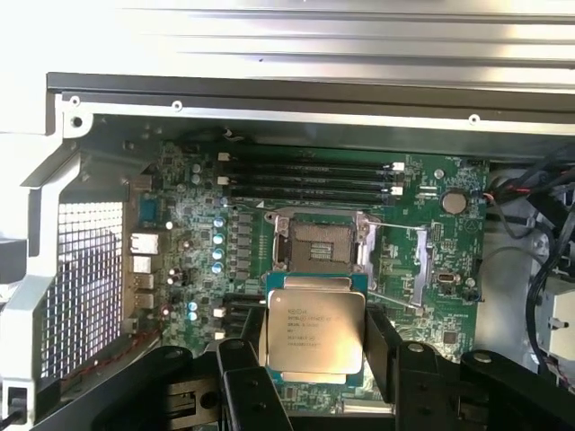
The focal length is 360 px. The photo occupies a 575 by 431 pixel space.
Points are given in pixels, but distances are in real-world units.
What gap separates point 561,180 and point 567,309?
0.126 metres

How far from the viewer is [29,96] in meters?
0.171

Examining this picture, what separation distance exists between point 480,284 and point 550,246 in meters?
0.072

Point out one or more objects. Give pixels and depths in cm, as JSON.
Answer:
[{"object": "cpu", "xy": [314, 331], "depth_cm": 14.4}]

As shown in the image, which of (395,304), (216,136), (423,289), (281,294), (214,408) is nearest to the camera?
(214,408)

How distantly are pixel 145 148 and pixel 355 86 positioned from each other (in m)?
0.173

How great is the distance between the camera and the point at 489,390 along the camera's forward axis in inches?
3.58

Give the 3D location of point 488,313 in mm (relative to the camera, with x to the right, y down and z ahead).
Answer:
(188, 88, 327)

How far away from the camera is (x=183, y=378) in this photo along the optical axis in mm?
96

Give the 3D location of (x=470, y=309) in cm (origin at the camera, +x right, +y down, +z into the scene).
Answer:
(16.7, 8.2, 31.9)

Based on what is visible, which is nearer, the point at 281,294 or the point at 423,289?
the point at 281,294

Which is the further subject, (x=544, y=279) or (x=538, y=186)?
(x=538, y=186)

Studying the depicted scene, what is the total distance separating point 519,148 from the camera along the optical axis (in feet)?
0.862

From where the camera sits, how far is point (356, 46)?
0.158 m

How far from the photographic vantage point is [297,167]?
0.316 meters

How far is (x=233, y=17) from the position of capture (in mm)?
159

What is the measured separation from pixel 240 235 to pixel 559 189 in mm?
285

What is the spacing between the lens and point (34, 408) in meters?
0.183
